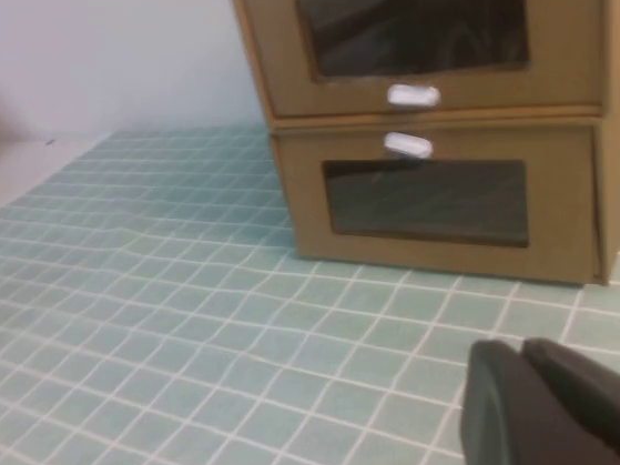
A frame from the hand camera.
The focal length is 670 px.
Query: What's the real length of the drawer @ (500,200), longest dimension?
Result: 266 mm.
